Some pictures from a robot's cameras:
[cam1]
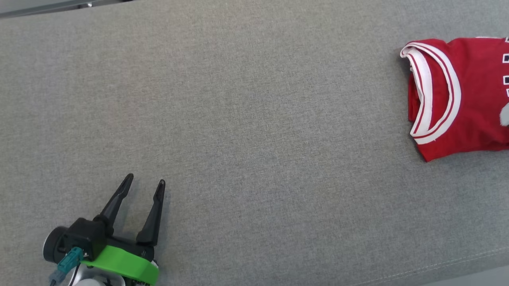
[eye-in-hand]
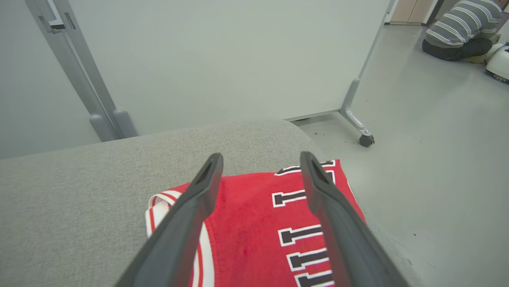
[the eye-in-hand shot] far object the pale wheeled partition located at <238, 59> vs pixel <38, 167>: the pale wheeled partition located at <238, 59>
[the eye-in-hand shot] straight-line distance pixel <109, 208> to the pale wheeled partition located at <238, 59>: 0.490 m
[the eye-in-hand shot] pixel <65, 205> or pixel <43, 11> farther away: pixel <43, 11>
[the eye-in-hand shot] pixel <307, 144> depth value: 0.357 m
